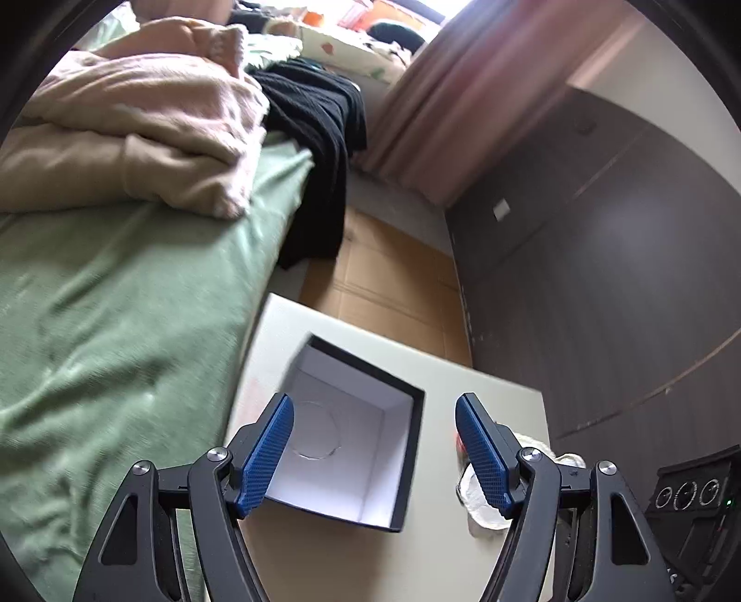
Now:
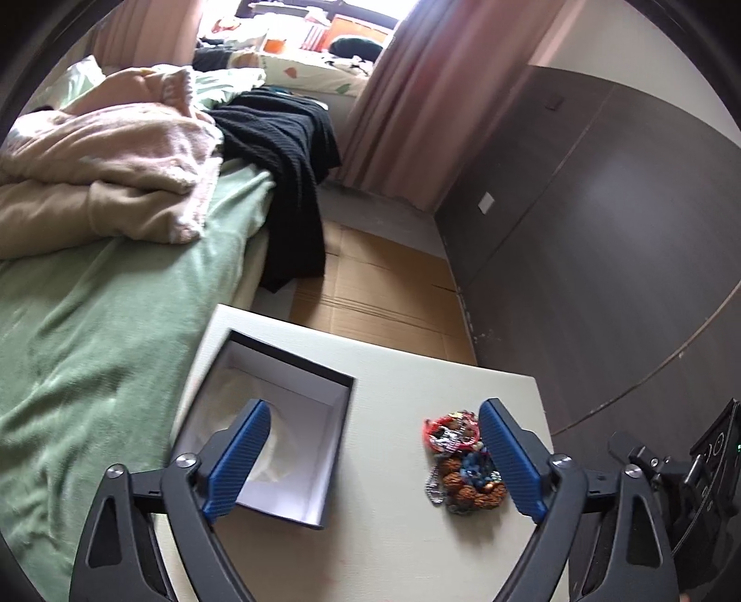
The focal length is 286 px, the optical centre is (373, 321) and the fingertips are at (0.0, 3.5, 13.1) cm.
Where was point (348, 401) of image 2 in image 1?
[417, 411]
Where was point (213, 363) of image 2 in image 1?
[292, 369]
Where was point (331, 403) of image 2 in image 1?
[385, 408]
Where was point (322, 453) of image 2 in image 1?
[381, 456]
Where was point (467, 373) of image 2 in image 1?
[483, 380]
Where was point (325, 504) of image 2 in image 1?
[395, 507]
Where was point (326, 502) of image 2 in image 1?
[396, 504]
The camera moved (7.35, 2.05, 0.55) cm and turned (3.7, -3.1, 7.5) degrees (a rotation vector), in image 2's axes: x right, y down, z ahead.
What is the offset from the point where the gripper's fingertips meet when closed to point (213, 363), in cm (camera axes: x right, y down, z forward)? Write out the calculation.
Match in image 1: (292, 369)
Lens distortion: too large to triangulate
Estimated depth ≈ 17.5 cm
Right of the camera ≈ -11.1 cm
Down from the camera ≈ 2.9 cm
From the fingertips = (right, down, depth) - fingertips = (-11.1, 2.9, 17.5) - (0.0, 3.5, 13.1) = (-11.1, -0.6, 4.4) cm
Between the fingers? no
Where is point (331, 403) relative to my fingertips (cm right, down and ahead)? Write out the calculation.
Match in image 1: (385, 408)
Lens distortion: small
With the camera's turn undone = (385, 408) rotated by (-3.7, 3.1, -7.5) degrees = (414, 426)
Parallax in x = 414 - 331 = 83 px
Pixels from centre = 414 - 373 = 41 px
Depth = (focal length * move right - pixels from centre * move ahead) / parallax = (286 * 7.35 - 41 * 0.55) / 83 = (2102.1 - 22.55) / 83 = 2079.55 / 83 = 25.1 cm
Right of the camera ≈ -3.8 cm
Down from the camera ≈ 7.4 cm
From the fingertips = (right, down, depth) - fingertips = (-3.8, 7.4, 25.1) - (0.0, 3.5, 13.1) = (-3.8, 3.9, 12.0) cm
Between the fingers? no
